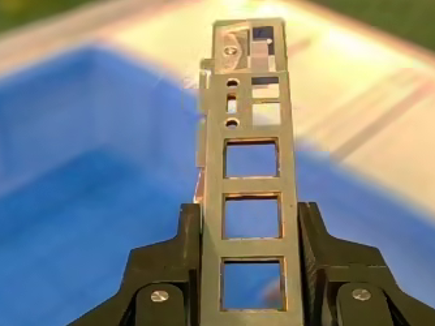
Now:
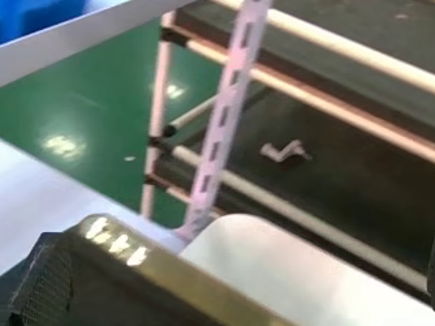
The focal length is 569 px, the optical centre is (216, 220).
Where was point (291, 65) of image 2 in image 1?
out of view
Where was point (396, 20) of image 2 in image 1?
out of view
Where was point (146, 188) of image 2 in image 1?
hidden
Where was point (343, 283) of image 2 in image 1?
out of view
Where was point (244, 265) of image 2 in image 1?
out of view
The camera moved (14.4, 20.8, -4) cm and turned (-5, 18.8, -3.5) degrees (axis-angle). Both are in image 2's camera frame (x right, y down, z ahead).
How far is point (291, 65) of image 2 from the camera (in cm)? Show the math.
Same point in image 1: out of view, so can't triangulate
Depth by eye: about 104.1 cm
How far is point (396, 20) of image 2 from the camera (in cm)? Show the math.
Same point in image 1: out of view, so can't triangulate
Depth by eye: about 129.4 cm
